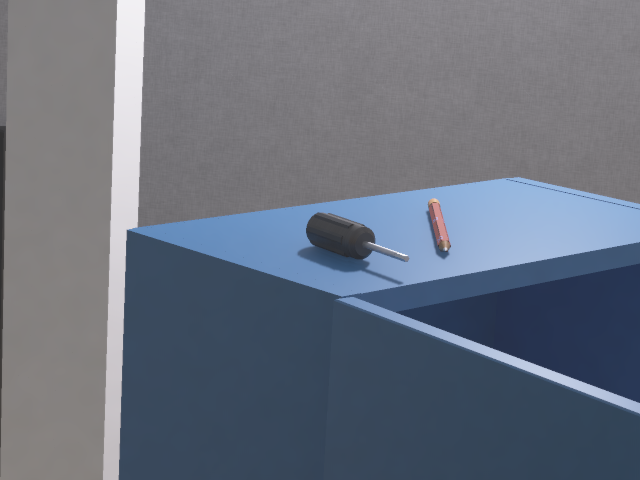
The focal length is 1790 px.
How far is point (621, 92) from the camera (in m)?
3.91
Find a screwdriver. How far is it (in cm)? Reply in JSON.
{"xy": [345, 237], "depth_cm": 110.8}
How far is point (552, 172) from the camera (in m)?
3.95
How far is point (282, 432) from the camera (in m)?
1.07
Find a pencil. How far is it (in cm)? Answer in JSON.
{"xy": [439, 225], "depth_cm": 119.1}
